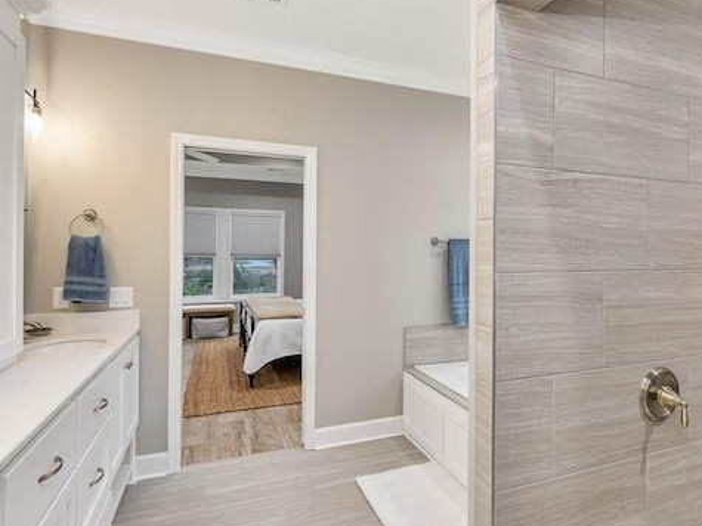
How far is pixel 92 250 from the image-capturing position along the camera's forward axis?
247cm

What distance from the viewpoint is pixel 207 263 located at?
7.37 metres

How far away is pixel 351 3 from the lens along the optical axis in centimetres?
233

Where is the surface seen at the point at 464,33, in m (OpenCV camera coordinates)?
(0.72, -1.43, 2.58)

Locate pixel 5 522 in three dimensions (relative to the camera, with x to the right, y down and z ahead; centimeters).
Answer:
(-75, 57, 93)

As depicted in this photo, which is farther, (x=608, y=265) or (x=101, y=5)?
(x=101, y=5)

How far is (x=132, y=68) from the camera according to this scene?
2.64m

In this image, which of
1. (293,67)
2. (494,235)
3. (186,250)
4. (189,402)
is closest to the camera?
(494,235)

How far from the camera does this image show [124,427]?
213cm

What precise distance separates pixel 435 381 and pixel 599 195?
6.28ft

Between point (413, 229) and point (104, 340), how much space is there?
2121mm

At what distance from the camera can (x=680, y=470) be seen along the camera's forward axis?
117cm

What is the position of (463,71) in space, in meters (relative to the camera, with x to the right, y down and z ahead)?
(0.86, -1.43, 3.10)

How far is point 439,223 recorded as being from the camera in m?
3.24

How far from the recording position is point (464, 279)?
10.4ft

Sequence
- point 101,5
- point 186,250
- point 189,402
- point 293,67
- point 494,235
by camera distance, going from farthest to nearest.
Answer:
point 186,250
point 189,402
point 293,67
point 101,5
point 494,235

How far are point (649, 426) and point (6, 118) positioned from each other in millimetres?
2383

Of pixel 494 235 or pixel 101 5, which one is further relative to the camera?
pixel 101 5

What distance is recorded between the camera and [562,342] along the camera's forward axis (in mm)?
1044

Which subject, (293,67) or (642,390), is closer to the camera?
(642,390)

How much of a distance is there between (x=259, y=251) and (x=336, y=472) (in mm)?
5429

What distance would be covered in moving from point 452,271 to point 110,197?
7.76 feet

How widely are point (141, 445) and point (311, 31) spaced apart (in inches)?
109
